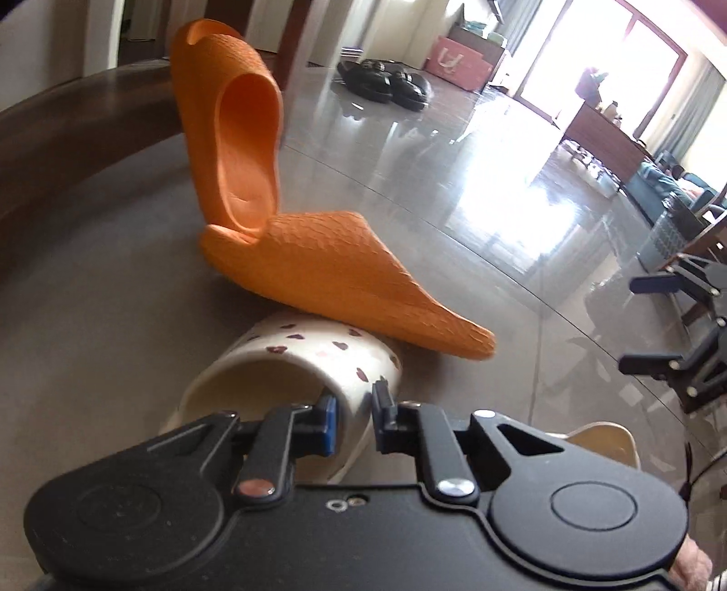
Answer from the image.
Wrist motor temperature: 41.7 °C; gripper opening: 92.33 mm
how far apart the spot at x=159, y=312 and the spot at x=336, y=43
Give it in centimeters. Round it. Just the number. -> 110
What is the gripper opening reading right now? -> 92.33 mm
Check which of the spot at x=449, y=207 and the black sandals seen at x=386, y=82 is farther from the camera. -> black sandals seen at x=386, y=82
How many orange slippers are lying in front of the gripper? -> There are two orange slippers.
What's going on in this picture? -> A black two-fingered gripper is positioned over a white slipper with small dark markings, with a pair of orange slippers just beyond it on a glossy grey floor in a bright room.
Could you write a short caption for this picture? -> A black gripper reaches toward footwear scattered on a shiny tiled floor.
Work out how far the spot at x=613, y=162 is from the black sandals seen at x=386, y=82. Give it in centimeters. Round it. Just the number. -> 207
